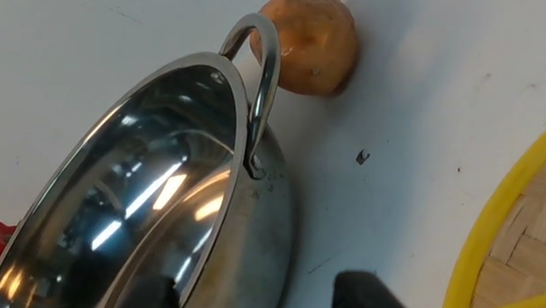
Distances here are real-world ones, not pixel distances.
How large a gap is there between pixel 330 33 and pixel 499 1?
0.095 m

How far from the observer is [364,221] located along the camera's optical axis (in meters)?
0.416

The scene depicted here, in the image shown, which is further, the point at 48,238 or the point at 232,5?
the point at 232,5

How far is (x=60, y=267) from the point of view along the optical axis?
56.3cm

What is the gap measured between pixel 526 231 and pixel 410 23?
0.210 m

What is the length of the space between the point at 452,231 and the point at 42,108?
0.431m

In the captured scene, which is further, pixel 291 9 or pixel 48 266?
pixel 48 266

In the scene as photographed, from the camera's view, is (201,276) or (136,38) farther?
(136,38)

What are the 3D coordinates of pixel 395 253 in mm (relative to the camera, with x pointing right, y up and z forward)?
(57, -46, 385)

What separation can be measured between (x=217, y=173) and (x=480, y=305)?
0.248 metres

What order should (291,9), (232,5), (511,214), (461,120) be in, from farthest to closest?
(232,5) → (291,9) → (461,120) → (511,214)

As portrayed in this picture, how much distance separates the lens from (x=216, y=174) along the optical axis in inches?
20.61

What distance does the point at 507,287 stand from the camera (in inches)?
11.68

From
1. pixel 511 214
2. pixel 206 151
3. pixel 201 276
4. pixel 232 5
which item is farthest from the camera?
pixel 232 5

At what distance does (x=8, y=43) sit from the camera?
64.1 centimetres

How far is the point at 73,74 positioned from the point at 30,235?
0.159 meters

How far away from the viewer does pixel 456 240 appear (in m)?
0.361

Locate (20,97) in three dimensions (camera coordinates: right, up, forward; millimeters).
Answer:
(-213, 48, 679)

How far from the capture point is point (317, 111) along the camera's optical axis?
1.679 ft

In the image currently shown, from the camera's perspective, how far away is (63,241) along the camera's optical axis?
56.6 cm

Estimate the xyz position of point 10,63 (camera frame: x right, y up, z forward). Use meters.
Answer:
(-0.214, 0.073, 0.654)

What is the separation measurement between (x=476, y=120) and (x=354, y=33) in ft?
0.400

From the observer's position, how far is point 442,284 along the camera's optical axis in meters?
0.351
